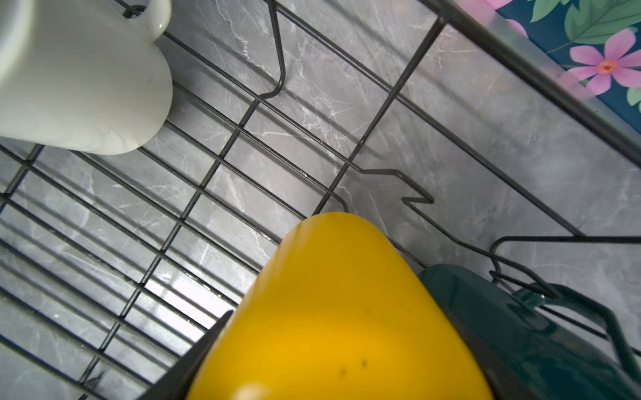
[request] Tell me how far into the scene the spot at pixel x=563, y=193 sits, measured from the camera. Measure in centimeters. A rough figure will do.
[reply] 19 cm.
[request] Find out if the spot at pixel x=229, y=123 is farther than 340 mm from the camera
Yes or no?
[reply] No.
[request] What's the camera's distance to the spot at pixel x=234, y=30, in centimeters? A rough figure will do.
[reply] 17 cm.
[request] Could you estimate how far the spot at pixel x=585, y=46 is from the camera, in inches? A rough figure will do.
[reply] 8 in.
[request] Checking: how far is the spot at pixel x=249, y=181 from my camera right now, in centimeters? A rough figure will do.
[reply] 17 cm.
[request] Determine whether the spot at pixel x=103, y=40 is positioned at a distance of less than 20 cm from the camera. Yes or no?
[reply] Yes.
